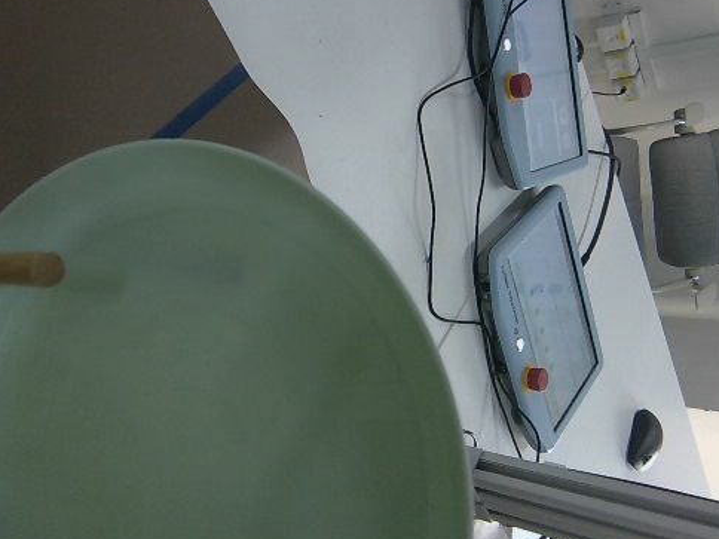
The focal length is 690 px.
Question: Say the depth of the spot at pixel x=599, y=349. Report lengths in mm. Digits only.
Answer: 1019

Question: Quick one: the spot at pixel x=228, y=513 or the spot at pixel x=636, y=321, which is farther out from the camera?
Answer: spot at pixel x=636, y=321

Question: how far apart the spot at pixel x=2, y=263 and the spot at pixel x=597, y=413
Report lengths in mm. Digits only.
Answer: 1072

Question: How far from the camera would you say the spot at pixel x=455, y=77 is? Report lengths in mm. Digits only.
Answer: 784

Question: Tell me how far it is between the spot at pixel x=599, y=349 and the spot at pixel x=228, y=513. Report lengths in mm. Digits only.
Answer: 910

